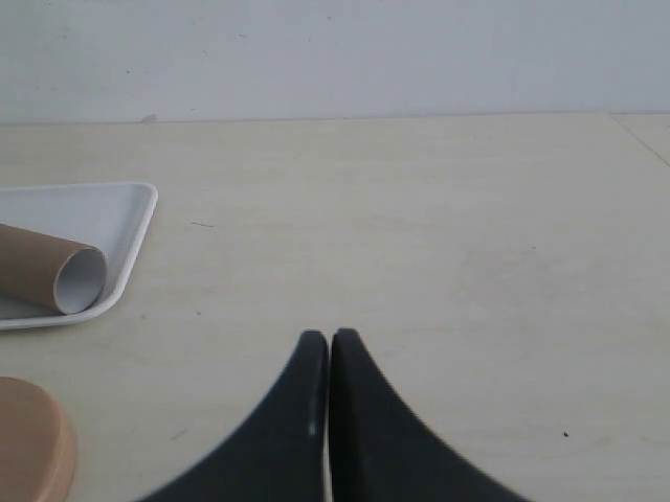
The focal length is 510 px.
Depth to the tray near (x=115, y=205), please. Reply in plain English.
It's 50.1 centimetres away.

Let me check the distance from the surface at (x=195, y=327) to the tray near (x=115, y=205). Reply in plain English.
roughly 19.7 centimetres

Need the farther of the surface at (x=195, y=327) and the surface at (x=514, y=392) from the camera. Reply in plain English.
The surface at (x=195, y=327) is the more distant one.

